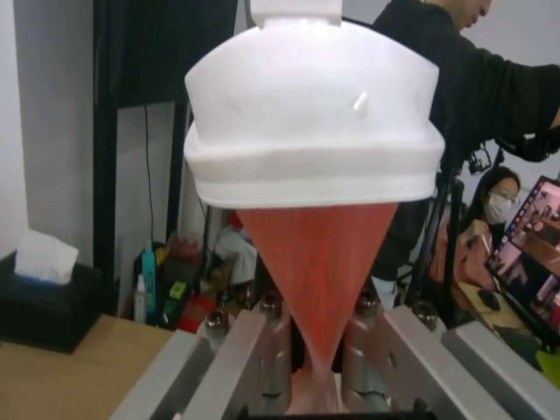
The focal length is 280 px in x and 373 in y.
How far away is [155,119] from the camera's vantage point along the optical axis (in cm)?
112.6

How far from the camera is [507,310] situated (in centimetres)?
112.1

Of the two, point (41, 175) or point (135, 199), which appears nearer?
point (41, 175)

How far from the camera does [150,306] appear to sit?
1015 millimetres

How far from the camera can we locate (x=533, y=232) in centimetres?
124.7

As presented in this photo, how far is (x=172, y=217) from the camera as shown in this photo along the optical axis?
1.353 meters

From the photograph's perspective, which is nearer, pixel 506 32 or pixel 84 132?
pixel 84 132

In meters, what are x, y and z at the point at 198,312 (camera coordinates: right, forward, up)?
(-0.389, 1.359, -0.360)

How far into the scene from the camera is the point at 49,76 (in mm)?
624

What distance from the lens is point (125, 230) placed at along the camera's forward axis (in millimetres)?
1070

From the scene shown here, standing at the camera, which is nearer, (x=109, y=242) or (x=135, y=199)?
(x=109, y=242)

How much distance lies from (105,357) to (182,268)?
1.842 feet

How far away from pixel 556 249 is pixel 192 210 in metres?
1.709

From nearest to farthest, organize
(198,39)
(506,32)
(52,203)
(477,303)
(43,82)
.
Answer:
(43,82) → (52,203) → (198,39) → (477,303) → (506,32)

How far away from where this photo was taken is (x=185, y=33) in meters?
0.860

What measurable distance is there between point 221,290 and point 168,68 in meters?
1.276

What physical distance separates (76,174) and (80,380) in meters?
0.404

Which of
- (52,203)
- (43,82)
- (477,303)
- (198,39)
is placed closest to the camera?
(43,82)

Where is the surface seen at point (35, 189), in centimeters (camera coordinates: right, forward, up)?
(-56.2, 64.8, 4.1)

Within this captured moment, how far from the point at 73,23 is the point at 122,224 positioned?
55.1 centimetres

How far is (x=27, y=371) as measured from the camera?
0.557 metres

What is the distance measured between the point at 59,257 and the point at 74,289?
6.1 cm

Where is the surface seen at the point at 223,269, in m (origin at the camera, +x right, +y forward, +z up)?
(-0.379, 1.920, -0.292)
